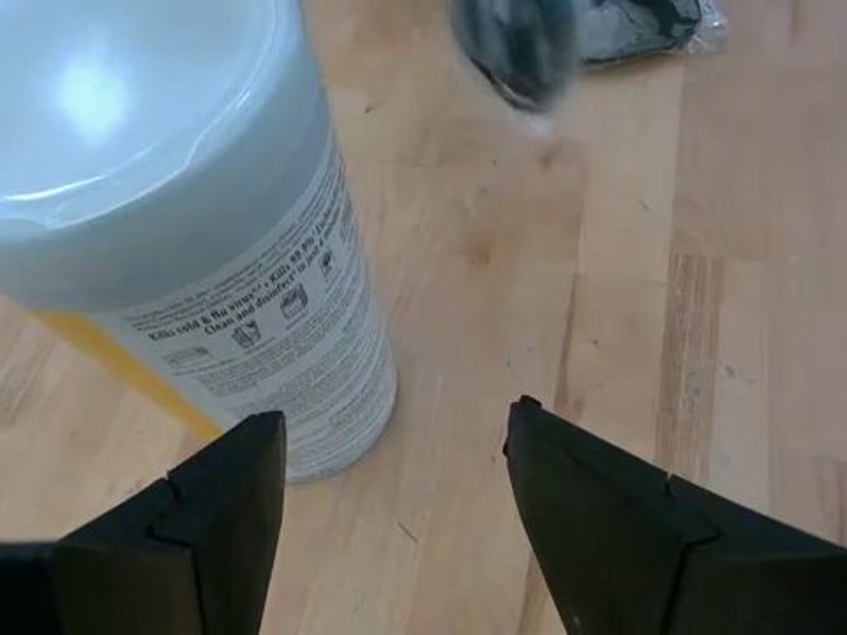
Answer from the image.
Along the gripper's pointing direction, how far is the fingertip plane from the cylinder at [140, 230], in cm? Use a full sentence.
The fingertips would draw level with the cylinder at [140, 230] after a forward move of 2.1 cm.
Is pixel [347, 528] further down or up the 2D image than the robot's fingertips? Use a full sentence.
In the 2D image, pixel [347, 528] appears further down.
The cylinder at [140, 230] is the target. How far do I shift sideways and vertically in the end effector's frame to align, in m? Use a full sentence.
To center the cylinder at [140, 230] on the tool axis, the gripper moves 0.052 m left and 0.033 m up.
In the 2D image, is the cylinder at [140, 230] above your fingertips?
Yes.
